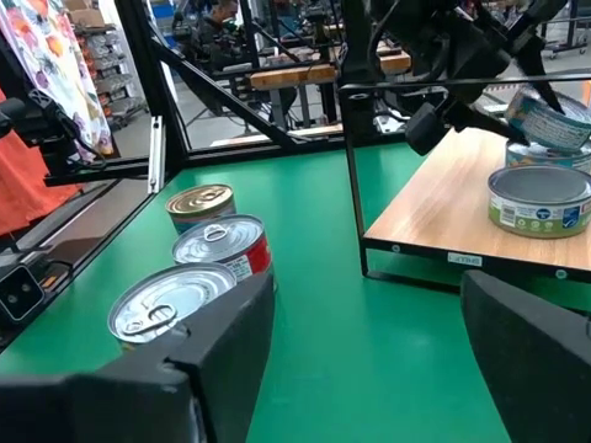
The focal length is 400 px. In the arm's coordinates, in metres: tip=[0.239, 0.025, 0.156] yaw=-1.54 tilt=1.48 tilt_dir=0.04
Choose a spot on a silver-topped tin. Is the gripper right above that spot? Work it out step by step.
Silver-topped tin: at (541, 197)
Spot straight below the gripper: below the image
Error right in the image ≈ 0.149 m
Error up in the image ≈ 0.204 m
Image right, in the arm's axes = (cos(yaw), sin(yaw)) = (cos(-1.54), sin(-1.54)) = (0.031, -1.000)
Image up, in the arm's axes = (-sin(yaw), cos(yaw)) = (1.000, 0.031)
Move = error right × image right + error up × image up = 0.149 × (0.031, -1.000) + 0.204 × (1.000, 0.031) = (0.209, -0.143) m
New position = tip + move = (0.239, 0.025) + (0.209, -0.143) = (0.448, -0.118) m
Length of the move = √(0.209² + (-0.143)²) = 0.253 m
Lined up (within 0.02 m)? 0.253 ≥ 0.02, so no
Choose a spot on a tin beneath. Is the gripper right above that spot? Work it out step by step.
Tin beneath: at (547, 154)
Spot straight below the gripper: below the image
Error right in the image ≈ 0.193 m
Error up in the image ≈ 0.285 m
Image right, in the arm's axes = (cos(yaw), sin(yaw)) = (cos(-1.54), sin(-1.54)) = (0.031, -1.000)
Image up, in the arm's axes = (-sin(yaw), cos(yaw)) = (1.000, 0.031)
Move = error right × image right + error up × image up = 0.193 × (0.031, -1.000) + 0.285 × (1.000, 0.031) = (0.291, -0.184) m
New position = tip + move = (0.239, 0.025) + (0.291, -0.184) = (0.530, -0.159) m
Length of the move = √(0.291² + (-0.184)²) = 0.344 m
Lined up (within 0.02 m)? 0.344 ≥ 0.02, so no
